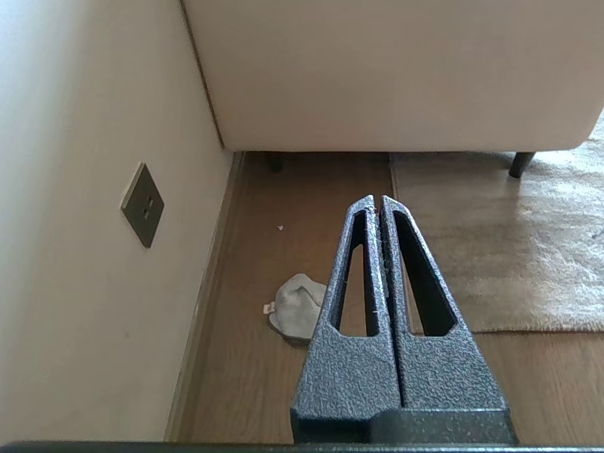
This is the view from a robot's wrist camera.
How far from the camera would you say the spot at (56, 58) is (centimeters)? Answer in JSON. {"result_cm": 40.7}
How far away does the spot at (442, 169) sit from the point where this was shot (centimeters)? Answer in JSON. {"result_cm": 108.6}
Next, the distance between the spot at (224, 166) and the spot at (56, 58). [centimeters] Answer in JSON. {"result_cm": 58.6}
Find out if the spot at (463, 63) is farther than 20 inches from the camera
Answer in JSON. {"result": true}
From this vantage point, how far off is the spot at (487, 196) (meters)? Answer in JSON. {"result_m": 1.014}
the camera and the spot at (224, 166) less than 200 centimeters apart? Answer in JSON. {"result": true}
